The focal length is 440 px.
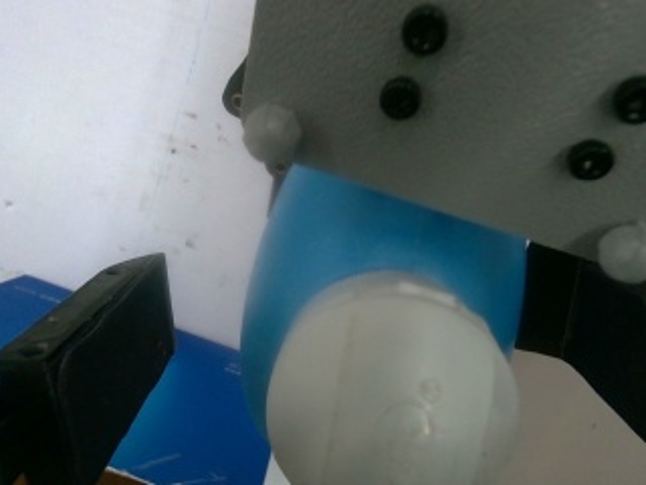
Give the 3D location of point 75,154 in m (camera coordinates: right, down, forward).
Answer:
(-0.202, -0.072, 0.356)

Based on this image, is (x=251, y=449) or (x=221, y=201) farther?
(x=221, y=201)

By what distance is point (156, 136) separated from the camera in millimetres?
350

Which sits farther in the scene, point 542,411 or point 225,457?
point 542,411

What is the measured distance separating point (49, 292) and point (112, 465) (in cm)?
19.4

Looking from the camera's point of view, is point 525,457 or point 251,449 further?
point 525,457

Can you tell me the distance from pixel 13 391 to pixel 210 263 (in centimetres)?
31.2

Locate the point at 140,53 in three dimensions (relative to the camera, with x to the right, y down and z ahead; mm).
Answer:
(-141, -146, 338)

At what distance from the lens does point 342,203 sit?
0.078 meters

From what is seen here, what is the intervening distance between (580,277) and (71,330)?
0.095 meters

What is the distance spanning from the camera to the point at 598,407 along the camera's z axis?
1.258 ft

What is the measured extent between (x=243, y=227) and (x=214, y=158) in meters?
0.060

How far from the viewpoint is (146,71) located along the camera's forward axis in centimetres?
34.1

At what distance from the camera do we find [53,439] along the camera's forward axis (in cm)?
6.4

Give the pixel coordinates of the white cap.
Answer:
(390, 389)

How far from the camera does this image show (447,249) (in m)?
0.073

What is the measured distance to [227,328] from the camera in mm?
380

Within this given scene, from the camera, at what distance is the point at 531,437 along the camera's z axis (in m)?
0.394
